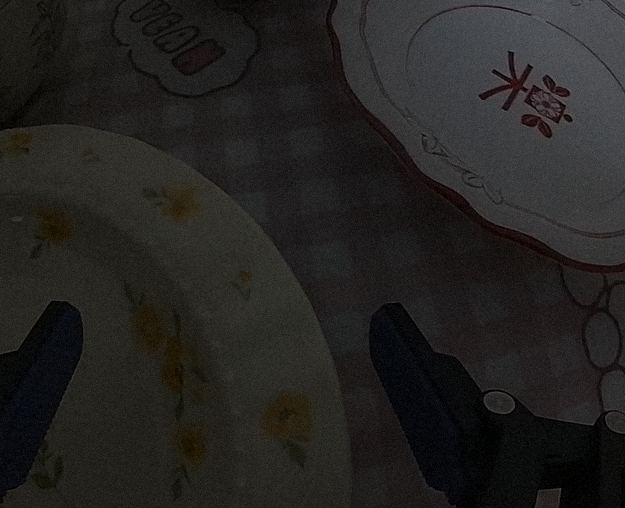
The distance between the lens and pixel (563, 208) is 6 inches.
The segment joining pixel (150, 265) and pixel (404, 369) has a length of 3 inches.
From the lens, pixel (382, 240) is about 6 inches away.
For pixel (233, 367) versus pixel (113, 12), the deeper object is pixel (113, 12).
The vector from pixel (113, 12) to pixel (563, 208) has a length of 9 inches.
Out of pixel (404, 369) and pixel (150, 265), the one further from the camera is pixel (150, 265).
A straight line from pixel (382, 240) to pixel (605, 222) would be 3 inches long.
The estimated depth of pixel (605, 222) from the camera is 5 inches.
